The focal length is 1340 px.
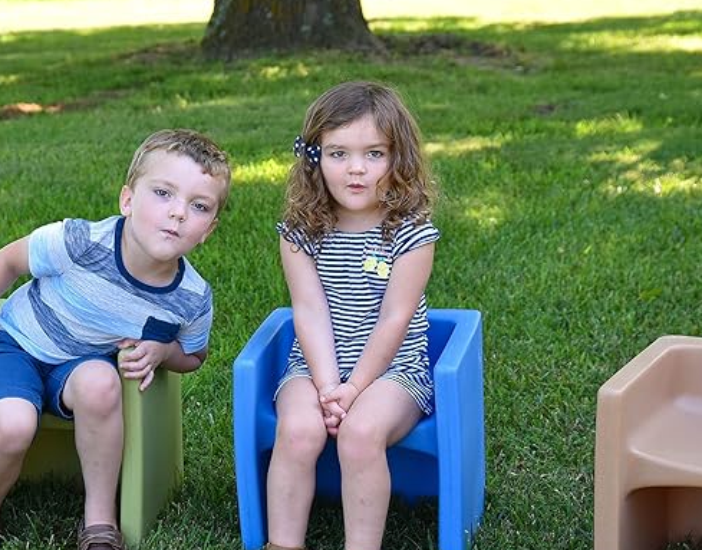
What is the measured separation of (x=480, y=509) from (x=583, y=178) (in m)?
3.18

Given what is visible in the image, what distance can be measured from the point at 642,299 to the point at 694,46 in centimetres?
659

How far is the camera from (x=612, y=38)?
1144 centimetres

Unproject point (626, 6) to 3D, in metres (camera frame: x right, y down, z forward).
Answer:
(3.07, -2.99, 14.91)

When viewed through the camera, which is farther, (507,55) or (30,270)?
(507,55)

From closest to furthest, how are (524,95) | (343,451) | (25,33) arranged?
1. (343,451)
2. (524,95)
3. (25,33)

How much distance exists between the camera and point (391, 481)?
3.02m

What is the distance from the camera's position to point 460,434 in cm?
278

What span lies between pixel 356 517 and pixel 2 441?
2.55 feet

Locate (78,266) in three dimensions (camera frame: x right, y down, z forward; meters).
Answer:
(-0.63, -0.02, 3.06)

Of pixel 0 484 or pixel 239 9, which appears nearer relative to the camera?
pixel 0 484

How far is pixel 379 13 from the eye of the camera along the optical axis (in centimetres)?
1538

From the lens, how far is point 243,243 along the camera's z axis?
4.98 metres

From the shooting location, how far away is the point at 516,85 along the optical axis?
8.73 metres

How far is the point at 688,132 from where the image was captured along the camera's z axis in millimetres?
6936

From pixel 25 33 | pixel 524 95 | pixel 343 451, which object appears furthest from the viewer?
pixel 25 33

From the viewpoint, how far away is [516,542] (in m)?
2.94

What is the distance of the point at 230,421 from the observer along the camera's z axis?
3591mm

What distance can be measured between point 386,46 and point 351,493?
8.01 metres

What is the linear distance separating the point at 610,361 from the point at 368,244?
1.26 metres

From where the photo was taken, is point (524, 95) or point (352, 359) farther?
point (524, 95)

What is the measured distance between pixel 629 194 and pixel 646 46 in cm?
537

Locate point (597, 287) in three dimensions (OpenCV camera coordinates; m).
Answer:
(0.85, 0.04, 4.60)
